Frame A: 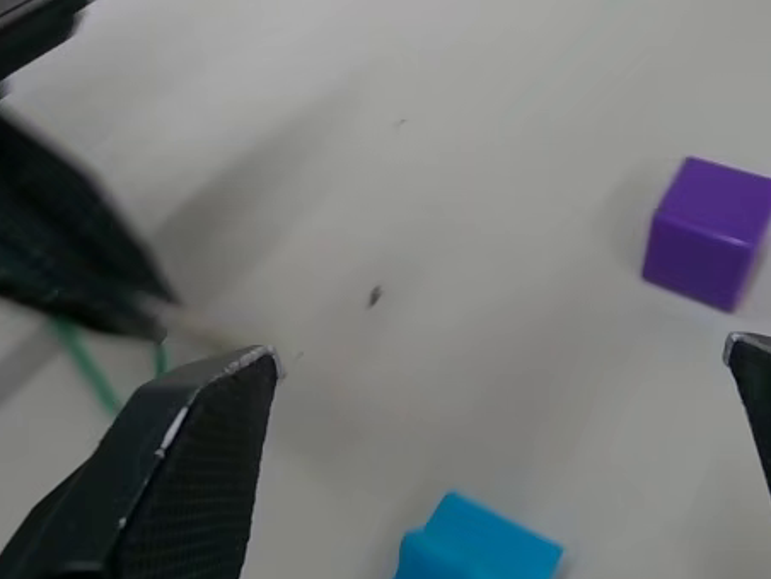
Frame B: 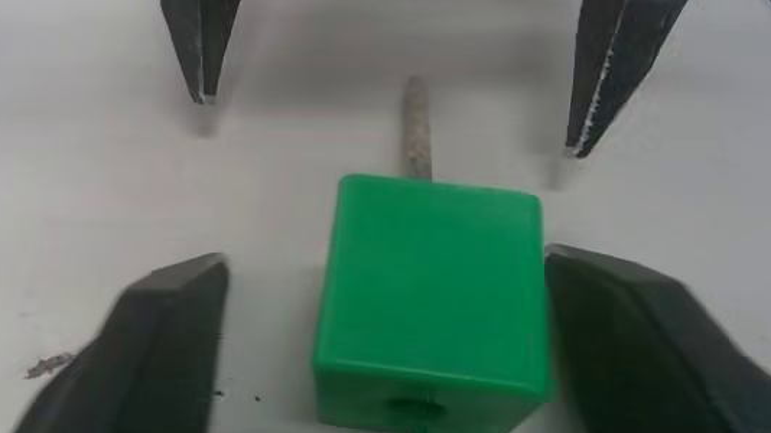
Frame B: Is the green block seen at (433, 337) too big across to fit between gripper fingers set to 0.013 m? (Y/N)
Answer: Y.
